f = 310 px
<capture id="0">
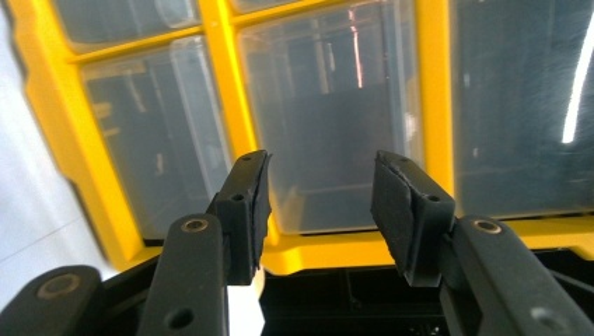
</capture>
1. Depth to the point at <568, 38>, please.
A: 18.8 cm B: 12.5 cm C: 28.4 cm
B
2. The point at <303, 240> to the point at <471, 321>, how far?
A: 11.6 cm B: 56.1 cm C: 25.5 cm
A
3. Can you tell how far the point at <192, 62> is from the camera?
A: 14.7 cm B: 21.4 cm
A
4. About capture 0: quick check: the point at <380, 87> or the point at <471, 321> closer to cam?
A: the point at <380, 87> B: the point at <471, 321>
B
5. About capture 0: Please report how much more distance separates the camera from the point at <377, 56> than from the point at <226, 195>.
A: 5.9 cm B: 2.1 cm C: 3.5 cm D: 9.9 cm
A
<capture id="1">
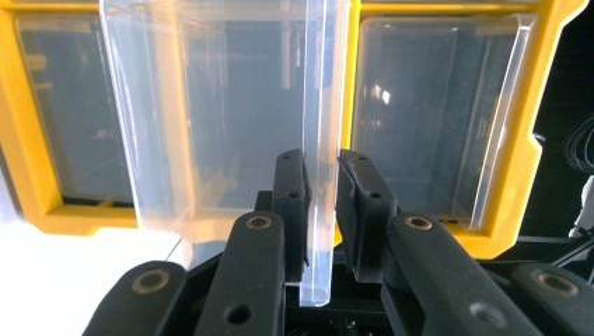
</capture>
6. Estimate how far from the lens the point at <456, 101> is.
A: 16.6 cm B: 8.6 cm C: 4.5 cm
A
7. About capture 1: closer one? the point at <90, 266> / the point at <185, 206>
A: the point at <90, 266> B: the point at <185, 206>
B
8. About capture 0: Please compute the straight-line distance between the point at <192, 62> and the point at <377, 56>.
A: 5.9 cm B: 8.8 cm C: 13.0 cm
B
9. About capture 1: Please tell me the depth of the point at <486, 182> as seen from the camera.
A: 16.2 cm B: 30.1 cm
A
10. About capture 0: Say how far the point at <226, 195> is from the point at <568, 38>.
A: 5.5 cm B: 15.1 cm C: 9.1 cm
B
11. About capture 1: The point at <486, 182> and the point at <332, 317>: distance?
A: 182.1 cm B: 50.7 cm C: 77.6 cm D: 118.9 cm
D
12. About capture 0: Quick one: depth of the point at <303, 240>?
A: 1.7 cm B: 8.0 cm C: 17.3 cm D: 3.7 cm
C
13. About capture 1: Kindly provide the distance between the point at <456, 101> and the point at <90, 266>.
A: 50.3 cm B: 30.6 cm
B
